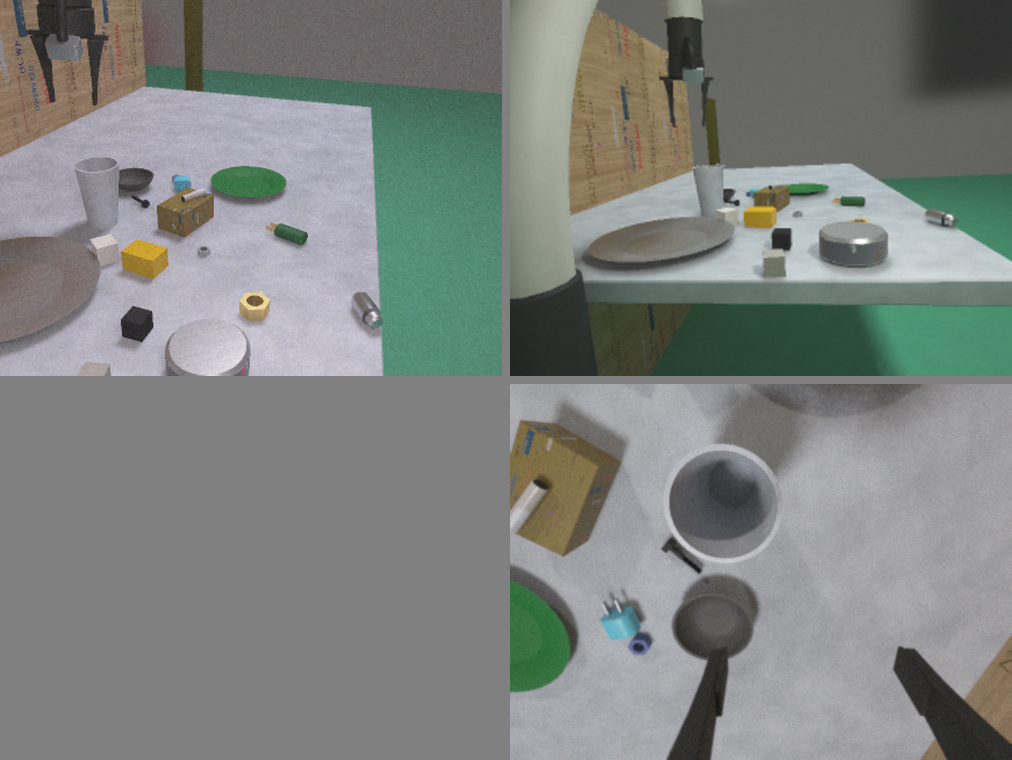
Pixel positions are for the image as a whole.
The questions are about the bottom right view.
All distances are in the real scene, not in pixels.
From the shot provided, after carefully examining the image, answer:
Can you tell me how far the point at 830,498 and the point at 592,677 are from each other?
12.66 inches

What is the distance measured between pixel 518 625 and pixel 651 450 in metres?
0.23

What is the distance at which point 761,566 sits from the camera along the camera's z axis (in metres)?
0.29

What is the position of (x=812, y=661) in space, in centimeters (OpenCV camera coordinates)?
(5.9, 10.3, 34.0)

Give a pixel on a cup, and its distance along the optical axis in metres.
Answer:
(723, 503), 0.258 metres

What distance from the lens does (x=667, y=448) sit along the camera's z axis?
242mm

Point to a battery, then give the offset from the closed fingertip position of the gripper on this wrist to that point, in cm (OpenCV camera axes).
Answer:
(526,504), offset (-17.9, -7.6, 10.4)

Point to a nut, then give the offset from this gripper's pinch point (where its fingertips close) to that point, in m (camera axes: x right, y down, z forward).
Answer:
(638, 648), offset (-0.148, 0.052, 0.214)

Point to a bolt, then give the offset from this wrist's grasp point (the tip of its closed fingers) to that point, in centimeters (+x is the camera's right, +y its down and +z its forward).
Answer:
[680, 555], offset (-9.0, -4.5, 16.8)

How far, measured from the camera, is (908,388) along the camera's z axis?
23.2 centimetres

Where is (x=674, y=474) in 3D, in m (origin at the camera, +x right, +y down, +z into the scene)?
(-0.045, -0.051, 0.154)

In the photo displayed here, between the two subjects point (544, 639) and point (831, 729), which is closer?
point (544, 639)

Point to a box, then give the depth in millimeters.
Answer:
[566, 480], 209 millimeters

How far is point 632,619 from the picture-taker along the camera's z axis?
11.29 inches

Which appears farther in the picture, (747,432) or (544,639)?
(544,639)

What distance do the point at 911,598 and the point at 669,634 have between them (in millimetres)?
260

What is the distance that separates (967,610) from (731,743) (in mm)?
330

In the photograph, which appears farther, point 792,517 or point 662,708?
point 662,708

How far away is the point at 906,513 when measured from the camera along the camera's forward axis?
27.3 cm

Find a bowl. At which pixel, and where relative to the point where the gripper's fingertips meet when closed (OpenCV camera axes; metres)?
(713, 625), offset (-0.068, 0.027, 0.208)

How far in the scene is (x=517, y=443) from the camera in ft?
0.65

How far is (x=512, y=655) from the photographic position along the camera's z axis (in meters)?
0.31

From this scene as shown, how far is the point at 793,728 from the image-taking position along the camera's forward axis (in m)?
0.38
